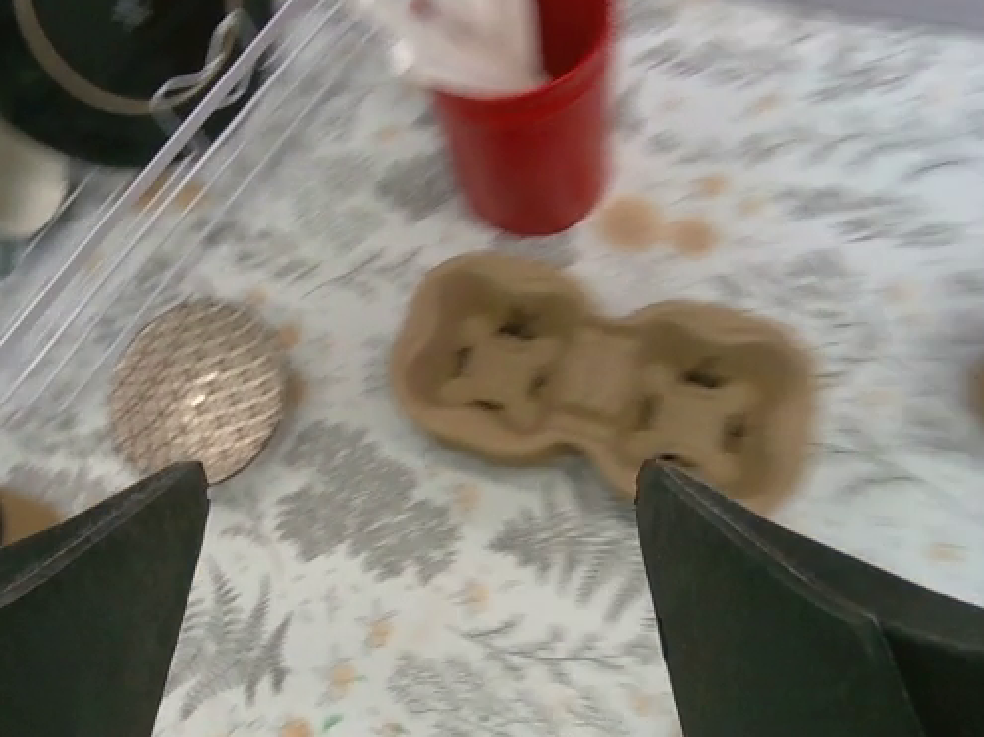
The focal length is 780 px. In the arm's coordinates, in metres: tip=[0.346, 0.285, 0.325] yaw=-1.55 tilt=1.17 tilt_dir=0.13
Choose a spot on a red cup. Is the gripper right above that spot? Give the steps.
Red cup: pixel (529, 151)
Where the gripper would land: (572, 566)
Error right in the image ≈ -0.003 m
Error up in the image ≈ 0.211 m
Image right, in the arm's axes = (cos(yaw), sin(yaw)) = (cos(-1.55), sin(-1.55)) = (0.021, -1.000)
Image up, in the arm's axes = (-sin(yaw), cos(yaw)) = (1.000, 0.021)
Move = error right × image right + error up × image up = -0.003 × (0.021, -1.000) + 0.211 × (1.000, 0.021) = (0.211, 0.007) m
Target = tip + move = (0.346, 0.285) + (0.211, 0.007) = (0.557, 0.292) m
Length of the move = √(0.211² + 0.007²) = 0.211 m
Lined up (within 0.02 m)? 0.211 ≥ 0.02, so no
